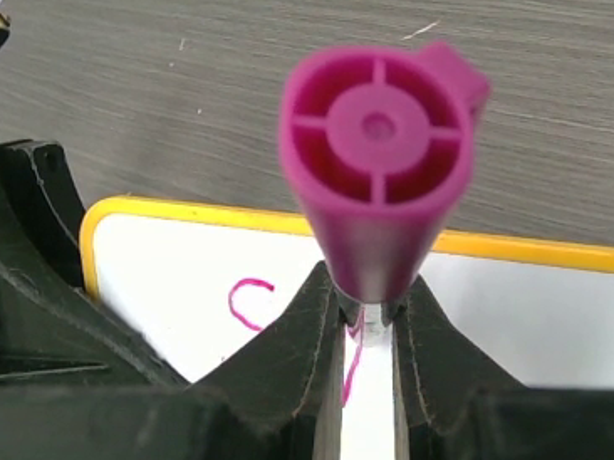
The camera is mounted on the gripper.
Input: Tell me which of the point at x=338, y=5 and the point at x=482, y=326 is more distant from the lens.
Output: the point at x=338, y=5
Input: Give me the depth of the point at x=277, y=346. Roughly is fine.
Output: approximately 97 mm
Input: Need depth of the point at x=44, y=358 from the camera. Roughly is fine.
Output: approximately 245 mm
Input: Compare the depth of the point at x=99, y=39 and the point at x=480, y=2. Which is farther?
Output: the point at x=99, y=39
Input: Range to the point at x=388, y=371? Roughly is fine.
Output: approximately 201 mm
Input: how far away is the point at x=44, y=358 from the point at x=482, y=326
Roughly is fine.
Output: approximately 156 mm
